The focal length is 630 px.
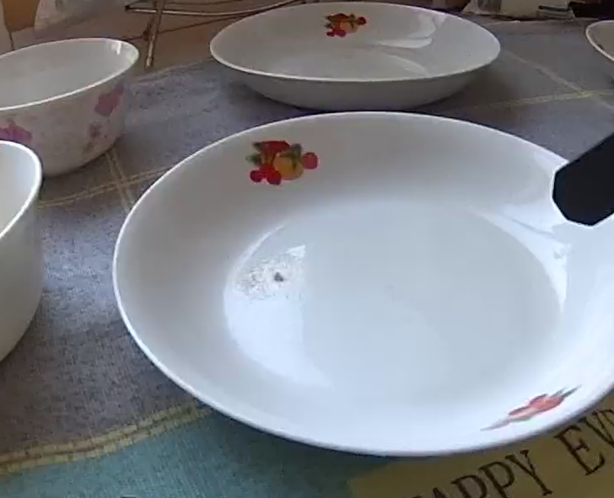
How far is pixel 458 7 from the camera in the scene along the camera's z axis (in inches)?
22.46

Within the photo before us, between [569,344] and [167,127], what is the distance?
0.257 meters

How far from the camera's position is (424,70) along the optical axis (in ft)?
1.351

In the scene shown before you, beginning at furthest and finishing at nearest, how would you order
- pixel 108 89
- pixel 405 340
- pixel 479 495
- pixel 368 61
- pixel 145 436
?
pixel 368 61, pixel 108 89, pixel 405 340, pixel 145 436, pixel 479 495

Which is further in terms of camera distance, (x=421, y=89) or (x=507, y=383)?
(x=421, y=89)

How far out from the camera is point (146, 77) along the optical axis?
1.401 ft

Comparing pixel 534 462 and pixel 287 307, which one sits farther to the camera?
pixel 287 307

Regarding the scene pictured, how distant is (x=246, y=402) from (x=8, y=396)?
0.308ft

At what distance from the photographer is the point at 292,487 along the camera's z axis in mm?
161

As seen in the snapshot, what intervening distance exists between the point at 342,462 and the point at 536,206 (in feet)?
0.446

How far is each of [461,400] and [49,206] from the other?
0.218 meters

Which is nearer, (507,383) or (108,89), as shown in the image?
(507,383)

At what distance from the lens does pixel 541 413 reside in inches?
5.70

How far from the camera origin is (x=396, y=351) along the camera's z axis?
196 millimetres

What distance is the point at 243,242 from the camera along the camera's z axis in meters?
0.243

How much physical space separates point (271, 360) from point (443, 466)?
0.203 ft

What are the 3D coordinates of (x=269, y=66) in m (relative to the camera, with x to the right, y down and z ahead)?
(-0.026, -0.124, 0.411)

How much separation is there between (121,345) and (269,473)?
0.250 ft

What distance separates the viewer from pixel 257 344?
0.198m

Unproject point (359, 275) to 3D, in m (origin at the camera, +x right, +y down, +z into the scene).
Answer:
(0.019, 0.009, 0.228)

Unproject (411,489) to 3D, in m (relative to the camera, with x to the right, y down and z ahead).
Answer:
(0.028, 0.065, 0.159)

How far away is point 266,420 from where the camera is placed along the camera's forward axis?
143 mm

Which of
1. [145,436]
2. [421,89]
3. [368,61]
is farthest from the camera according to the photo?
[368,61]
